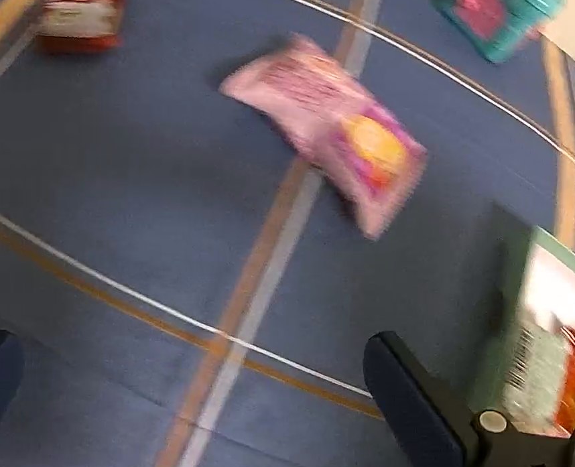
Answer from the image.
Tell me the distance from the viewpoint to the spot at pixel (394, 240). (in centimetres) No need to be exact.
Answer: 22 cm
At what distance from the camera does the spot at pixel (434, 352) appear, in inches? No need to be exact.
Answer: 8 in
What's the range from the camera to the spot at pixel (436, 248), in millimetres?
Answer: 229 mm
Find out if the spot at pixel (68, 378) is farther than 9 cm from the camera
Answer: yes
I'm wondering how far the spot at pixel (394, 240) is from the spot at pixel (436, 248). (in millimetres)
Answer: 29 mm
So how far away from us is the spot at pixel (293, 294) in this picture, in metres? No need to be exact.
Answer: 0.20 m
